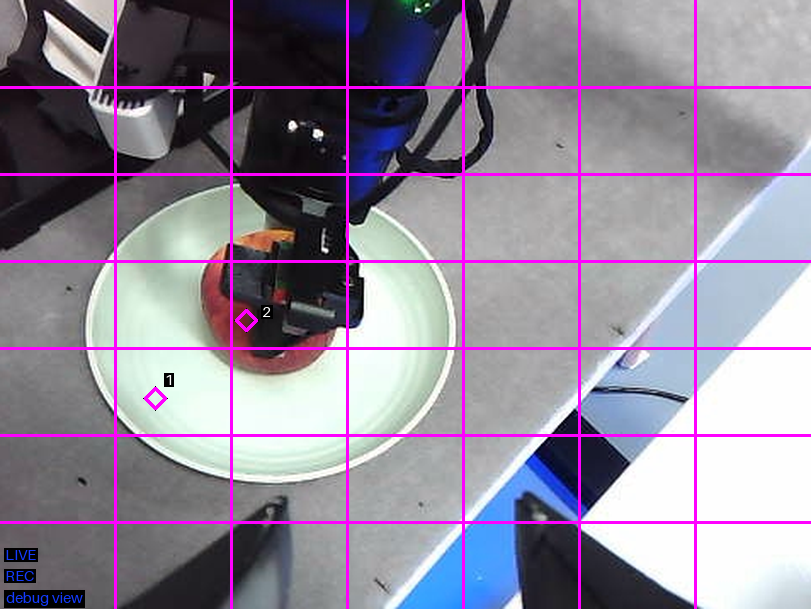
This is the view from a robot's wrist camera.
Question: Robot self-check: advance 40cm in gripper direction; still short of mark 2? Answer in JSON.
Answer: {"answer": false}

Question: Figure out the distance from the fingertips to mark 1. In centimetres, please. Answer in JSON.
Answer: {"answer_cm": 30.6}

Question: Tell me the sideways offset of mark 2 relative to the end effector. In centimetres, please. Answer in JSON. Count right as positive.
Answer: {"right_cm": -7.9}

